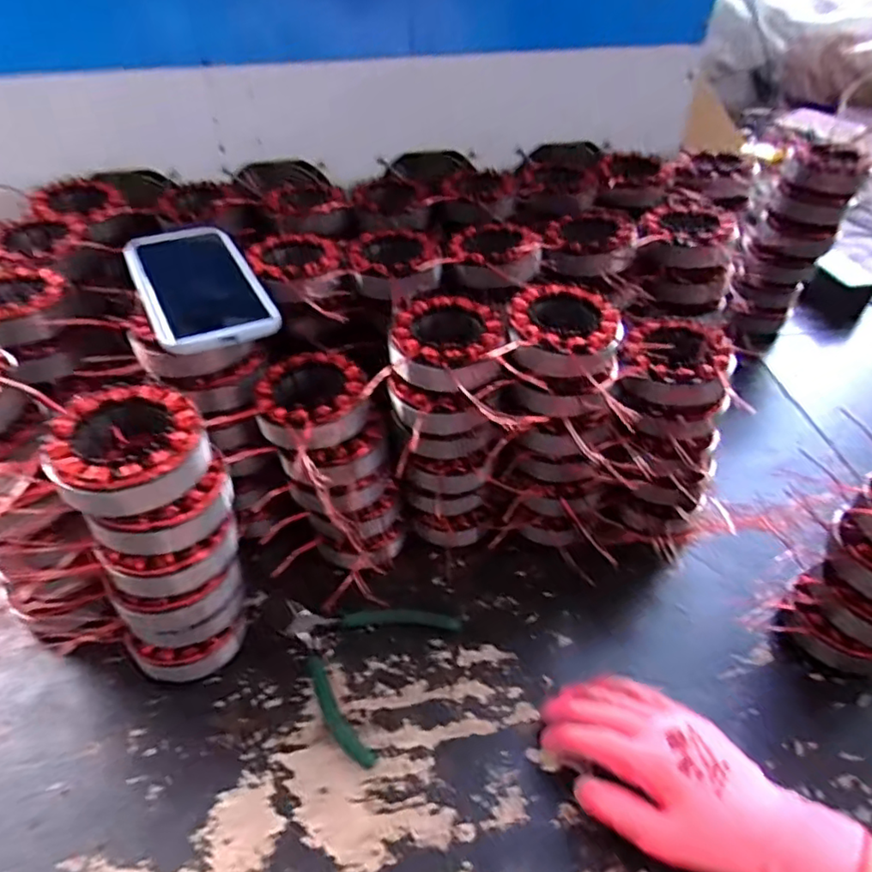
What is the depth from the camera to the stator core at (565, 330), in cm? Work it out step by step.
Opposite edges: (509, 330), (624, 330)
Real span parallel to the image plane ≈ 8.8 cm
Span in the image = 624 − 509 = 115 px
Focal length ≈ 610 px
Depth = focal length × real span ÷ span in the image = 610 × 8.8 ÷ 115 = 46.7 cm
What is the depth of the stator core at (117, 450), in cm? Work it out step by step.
Opposite edges: (41, 457), (212, 457)
Real span parallel to the image plane ≈ 10.5 cm
Span in the image = 212 − 41 = 171 px
Depth = focal length × real span ÷ span in the image = 610 × 10.5 ÷ 171 = 37.5 cm
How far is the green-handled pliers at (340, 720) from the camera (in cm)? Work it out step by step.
Opposite edges: (290, 627), (461, 627)
Real span parallel to the image plane ≈ 14.0 cm
Span in the image = 461 − 290 = 171 px
Depth = focal length × real span ÷ span in the image = 610 × 14.0 ÷ 171 = 49.9 cm
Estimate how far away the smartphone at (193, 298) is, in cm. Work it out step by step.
Opposite edges: (179, 229), (220, 349)
Real span parallel to the image plane ≈ 9.9 cm
Span in the image = √((220 − 179)² + (349 − 229)²) = 127 px
Depth = focal length × real span ÷ span in the image = 610 × 9.9 ÷ 127 = 47.6 cm
